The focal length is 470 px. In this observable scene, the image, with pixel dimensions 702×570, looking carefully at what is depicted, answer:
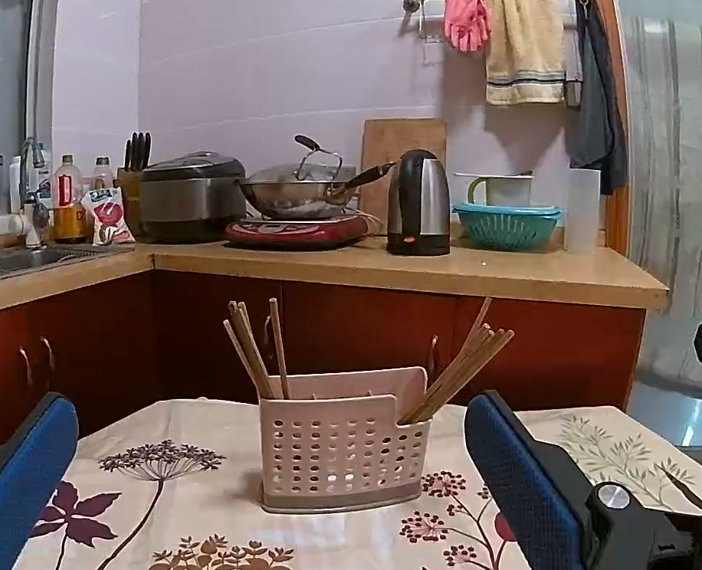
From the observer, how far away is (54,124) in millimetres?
1295

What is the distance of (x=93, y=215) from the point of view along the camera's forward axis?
1.19 meters

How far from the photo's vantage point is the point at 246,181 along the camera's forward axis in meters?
1.17

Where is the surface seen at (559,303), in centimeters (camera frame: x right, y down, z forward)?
(38.4, 3.6, 81.0)

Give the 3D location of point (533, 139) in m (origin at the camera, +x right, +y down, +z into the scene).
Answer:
(0.547, -0.414, 1.269)

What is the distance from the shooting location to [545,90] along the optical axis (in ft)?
3.76

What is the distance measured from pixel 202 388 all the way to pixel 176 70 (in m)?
1.23

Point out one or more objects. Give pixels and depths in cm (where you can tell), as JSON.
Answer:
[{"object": "towel", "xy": [526, 44], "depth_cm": 111.7}, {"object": "kettle", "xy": [418, 204], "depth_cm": 100.7}, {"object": "kitchen worktop", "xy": [426, 262]}, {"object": "teal colander", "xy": [506, 224], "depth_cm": 107.8}, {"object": "wok", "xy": [303, 193], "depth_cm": 114.7}, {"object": "utensil caddy", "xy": [338, 450], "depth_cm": 46.8}]

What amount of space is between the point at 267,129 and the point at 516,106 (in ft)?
2.69

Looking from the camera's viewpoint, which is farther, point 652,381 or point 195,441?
point 652,381

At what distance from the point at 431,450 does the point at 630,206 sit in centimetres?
101.8

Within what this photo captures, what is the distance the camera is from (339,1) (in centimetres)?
135.8

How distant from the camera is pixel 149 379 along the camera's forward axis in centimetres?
109.0

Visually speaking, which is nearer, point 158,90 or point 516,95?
point 516,95

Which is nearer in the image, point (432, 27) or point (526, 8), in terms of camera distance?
point (526, 8)

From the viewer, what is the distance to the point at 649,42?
1267 millimetres

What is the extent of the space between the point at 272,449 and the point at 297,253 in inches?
25.25

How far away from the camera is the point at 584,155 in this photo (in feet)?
3.71
